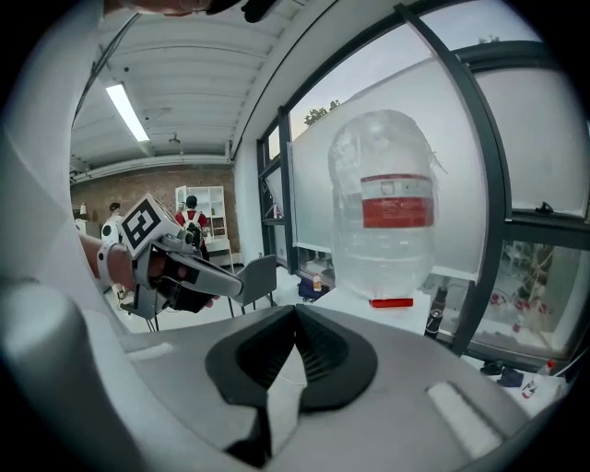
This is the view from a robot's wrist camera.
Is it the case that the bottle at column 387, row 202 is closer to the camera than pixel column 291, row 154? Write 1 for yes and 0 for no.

1

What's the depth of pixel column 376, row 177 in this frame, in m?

Approximately 0.220 m.

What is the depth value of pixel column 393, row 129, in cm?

Approximately 18.6 cm.

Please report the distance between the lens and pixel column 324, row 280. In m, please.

Approximately 1.348 m.

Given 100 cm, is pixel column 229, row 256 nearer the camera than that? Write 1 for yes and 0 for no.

0

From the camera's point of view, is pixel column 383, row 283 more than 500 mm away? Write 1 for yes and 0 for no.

0

